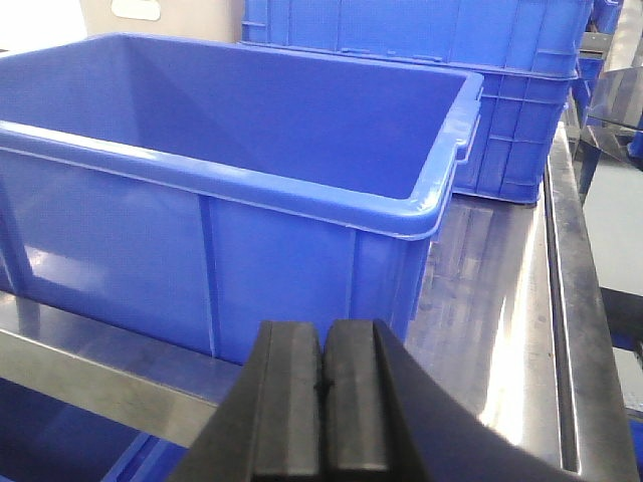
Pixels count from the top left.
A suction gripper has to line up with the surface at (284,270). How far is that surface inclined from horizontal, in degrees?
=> 90
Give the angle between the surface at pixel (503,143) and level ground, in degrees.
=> 86
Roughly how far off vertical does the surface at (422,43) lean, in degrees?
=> 2
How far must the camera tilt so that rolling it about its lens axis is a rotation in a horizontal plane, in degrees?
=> 59
